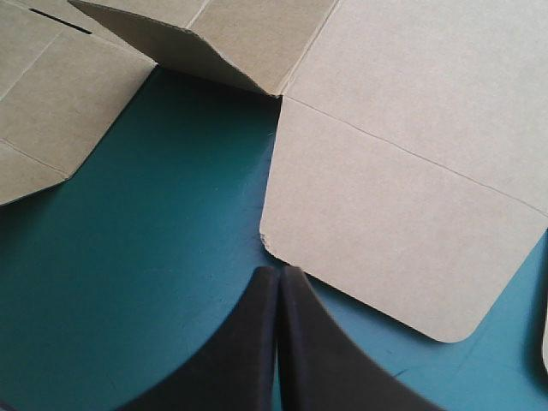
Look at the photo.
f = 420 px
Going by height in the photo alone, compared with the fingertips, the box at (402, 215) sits higher.
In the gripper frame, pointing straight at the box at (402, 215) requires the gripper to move down.
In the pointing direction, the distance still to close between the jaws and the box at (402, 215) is 127 mm.
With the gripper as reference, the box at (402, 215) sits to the right.
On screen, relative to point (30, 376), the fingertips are higher.
